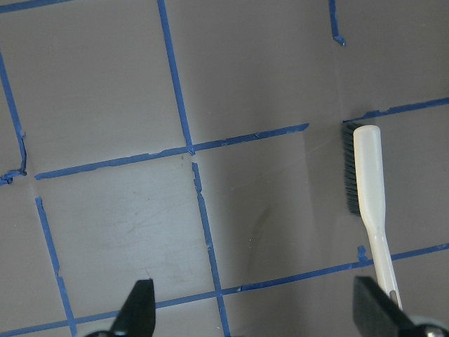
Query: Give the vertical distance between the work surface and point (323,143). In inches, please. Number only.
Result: 0.0
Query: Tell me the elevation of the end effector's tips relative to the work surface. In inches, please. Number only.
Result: 13.6
